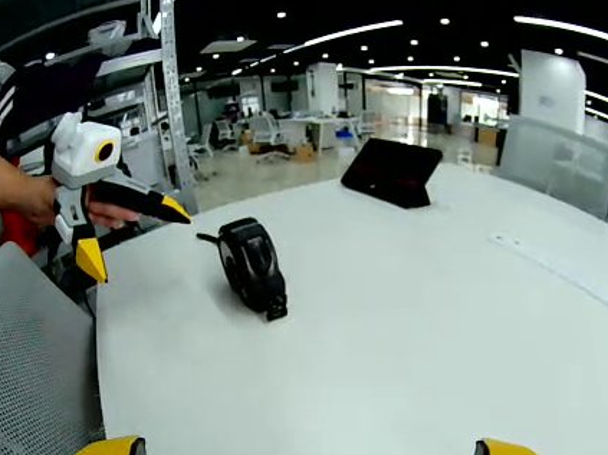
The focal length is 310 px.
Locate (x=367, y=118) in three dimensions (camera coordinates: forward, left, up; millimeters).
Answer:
(5238, -1114, 2028)

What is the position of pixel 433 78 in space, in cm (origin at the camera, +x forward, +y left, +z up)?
(520.8, -248.8, 312.4)

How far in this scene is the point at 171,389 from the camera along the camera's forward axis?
0.211 meters

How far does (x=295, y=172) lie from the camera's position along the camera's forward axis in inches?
144.76

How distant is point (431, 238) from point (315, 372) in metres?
0.300

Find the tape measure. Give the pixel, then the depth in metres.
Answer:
[253,263], 0.290 metres

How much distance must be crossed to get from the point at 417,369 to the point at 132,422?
0.240 m

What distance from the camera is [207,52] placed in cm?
459.9

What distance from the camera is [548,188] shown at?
0.854m

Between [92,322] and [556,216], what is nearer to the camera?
[92,322]

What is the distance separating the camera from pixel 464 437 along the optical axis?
154mm

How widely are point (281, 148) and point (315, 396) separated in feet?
15.912

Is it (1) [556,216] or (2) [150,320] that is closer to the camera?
(2) [150,320]

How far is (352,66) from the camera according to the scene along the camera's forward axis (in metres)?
5.416

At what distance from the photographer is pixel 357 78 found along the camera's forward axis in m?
5.426

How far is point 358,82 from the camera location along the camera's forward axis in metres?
5.437

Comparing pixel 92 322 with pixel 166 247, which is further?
pixel 166 247

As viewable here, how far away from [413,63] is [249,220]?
20.708 feet
